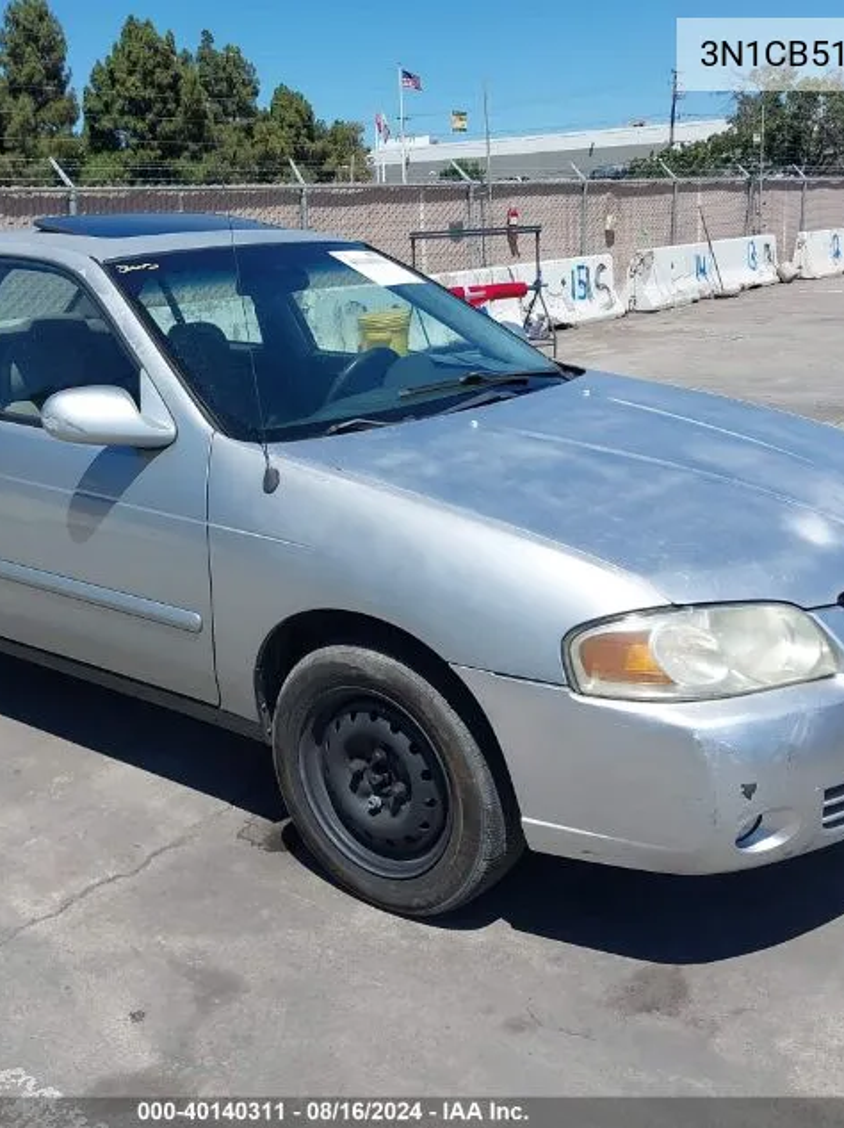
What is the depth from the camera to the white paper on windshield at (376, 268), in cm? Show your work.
Edges: (329, 253), (423, 280)
True size across the view ~ 34.8 cm
Size in pixels = sqrt((423 - 329)**2 + (280 - 253)**2) = 98 px
Focal length ~ 1260 px
Depth = focal length * true size / size in pixels = 1260 * 34.8 / 98 = 447.4 cm
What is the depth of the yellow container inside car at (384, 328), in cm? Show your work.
Edges: (358, 331), (409, 331)
True size across the view ~ 17.0 cm
Size in pixels = 409 - 358 = 51 px
Depth = focal length * true size / size in pixels = 1260 * 17.0 / 51 = 420.0 cm
